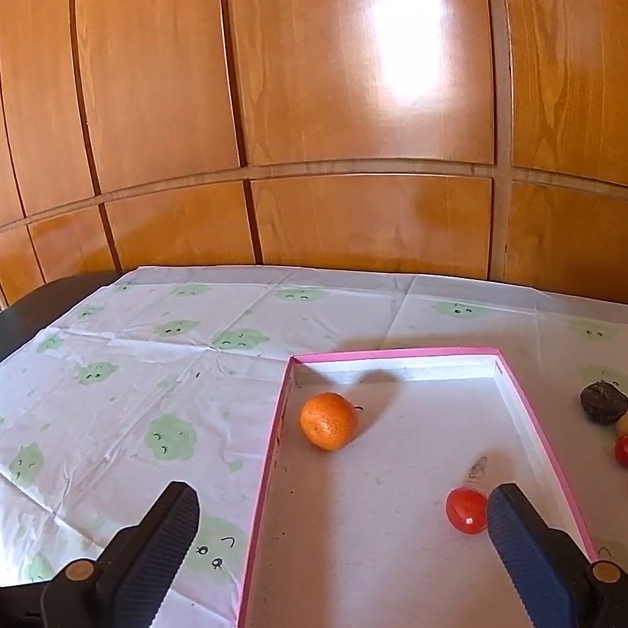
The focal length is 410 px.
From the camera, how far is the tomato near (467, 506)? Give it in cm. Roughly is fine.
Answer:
22 centimeters
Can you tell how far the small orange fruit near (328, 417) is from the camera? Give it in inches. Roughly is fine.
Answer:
11 inches
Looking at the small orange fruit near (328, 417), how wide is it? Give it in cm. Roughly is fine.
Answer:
4 centimeters
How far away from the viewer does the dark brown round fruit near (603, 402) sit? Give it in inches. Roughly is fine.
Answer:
12 inches
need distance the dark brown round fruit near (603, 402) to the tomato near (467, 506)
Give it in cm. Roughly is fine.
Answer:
18 centimeters
